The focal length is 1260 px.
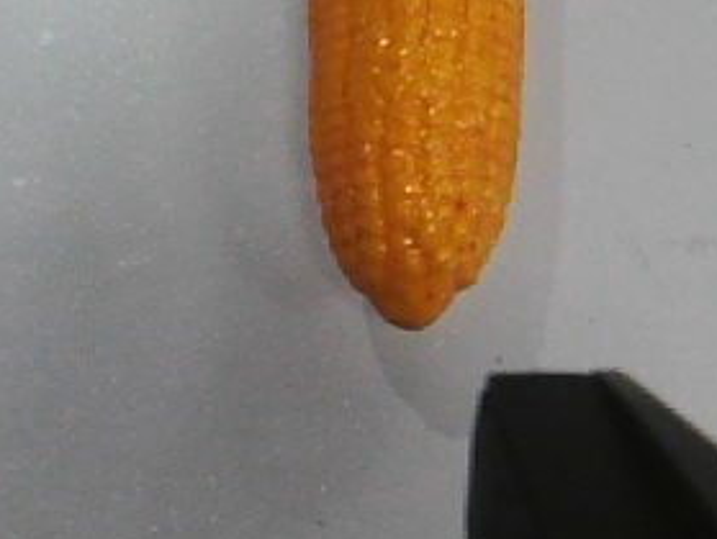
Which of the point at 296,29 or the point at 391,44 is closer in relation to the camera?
the point at 391,44

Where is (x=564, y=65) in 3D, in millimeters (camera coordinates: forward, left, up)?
(309, -49, 49)

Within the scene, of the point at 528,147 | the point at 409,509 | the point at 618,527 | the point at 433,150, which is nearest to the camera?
the point at 618,527

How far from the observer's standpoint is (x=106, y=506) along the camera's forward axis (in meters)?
0.283

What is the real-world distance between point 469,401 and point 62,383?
92mm

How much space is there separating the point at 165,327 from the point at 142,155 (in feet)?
0.142

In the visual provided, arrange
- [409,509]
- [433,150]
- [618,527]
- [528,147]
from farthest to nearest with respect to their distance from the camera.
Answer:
[528,147], [409,509], [433,150], [618,527]

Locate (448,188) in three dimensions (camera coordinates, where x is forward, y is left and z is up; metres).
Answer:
(0.262, -0.018, 0.017)

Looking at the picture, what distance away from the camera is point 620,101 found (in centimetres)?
30.7

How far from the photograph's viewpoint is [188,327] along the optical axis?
0.293 meters

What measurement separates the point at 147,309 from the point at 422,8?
9.4cm

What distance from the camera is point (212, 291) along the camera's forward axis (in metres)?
0.295

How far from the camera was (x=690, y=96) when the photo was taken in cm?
30.7

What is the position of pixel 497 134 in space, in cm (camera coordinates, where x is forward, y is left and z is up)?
(26.9, -2.9, 2.8)

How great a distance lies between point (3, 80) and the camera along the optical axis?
30.9 centimetres

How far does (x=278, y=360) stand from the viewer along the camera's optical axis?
29.2 cm

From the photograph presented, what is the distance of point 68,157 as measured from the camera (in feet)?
0.997

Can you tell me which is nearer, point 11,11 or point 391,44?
point 391,44

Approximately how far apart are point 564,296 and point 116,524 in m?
0.112

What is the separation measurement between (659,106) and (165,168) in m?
0.117

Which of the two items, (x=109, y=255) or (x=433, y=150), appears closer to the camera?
(x=433, y=150)

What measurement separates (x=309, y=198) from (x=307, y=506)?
7.0cm

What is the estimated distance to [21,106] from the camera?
0.307m
